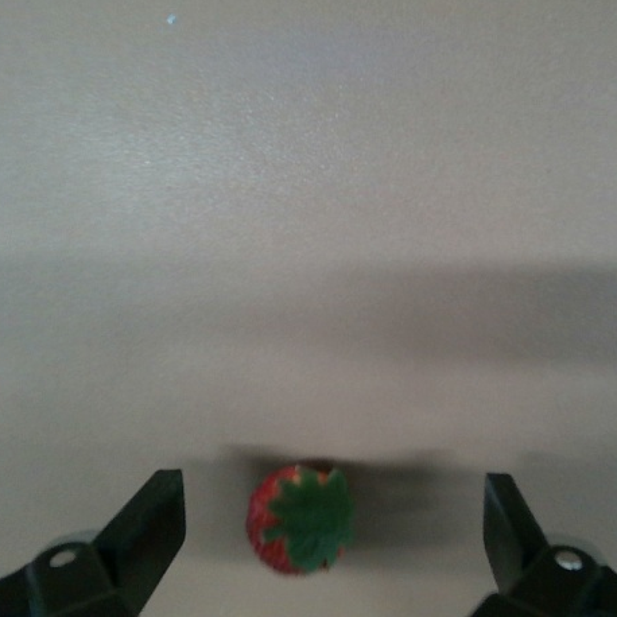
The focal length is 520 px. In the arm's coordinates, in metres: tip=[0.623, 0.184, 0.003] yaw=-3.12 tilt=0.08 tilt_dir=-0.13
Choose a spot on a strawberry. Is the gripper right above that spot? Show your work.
Strawberry: pixel (299, 509)
Spot straight below the gripper: (339, 485)
Gap right in the image ≈ -0.010 m
Gap up in the image ≈ -0.004 m
Image right, in the arm's axes = (cos(yaw), sin(yaw)) = (cos(-3.12), sin(-3.12)) = (-1.000, -0.022)
Image up, in the arm's axes = (-sin(yaw), cos(yaw)) = (0.022, -1.000)
Move = gap right × image right + gap up × image up = -0.010 × (-1.000, -0.022) + (-0.004) × (0.022, -1.000) = (0.010, 0.004) m
Goal = tip + move = (0.623, 0.184) + (0.010, 0.004) = (0.633, 0.188) m
Distance to move = √(0.010² + 0.004²) = 0.011 m
Lined up (within 0.02 m)? 0.011 < 0.02, so yes
